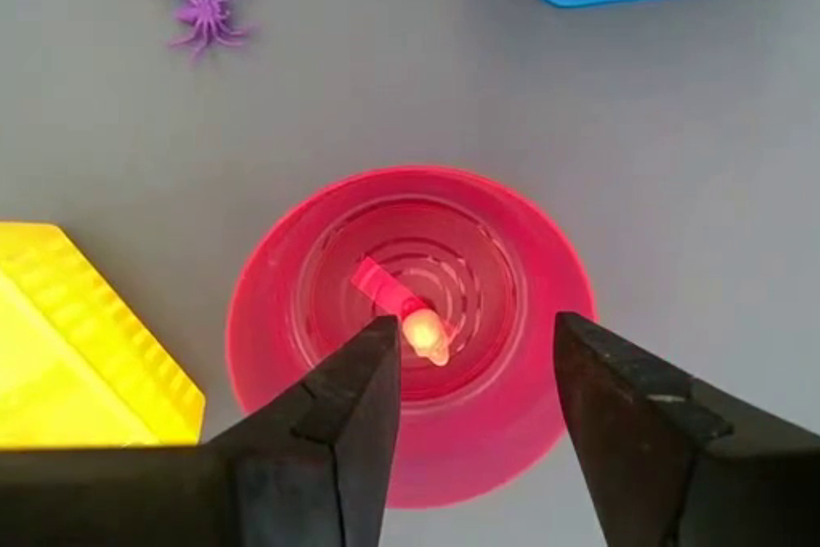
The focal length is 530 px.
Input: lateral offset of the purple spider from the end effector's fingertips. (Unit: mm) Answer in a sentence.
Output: I need to move sideways to line up with the purple spider, and the move is 85 mm left.
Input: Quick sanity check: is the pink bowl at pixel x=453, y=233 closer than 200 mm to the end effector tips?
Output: Yes.
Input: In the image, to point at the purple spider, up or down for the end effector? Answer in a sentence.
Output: To be aimed dead at the purple spider, I should move in my camera view up.
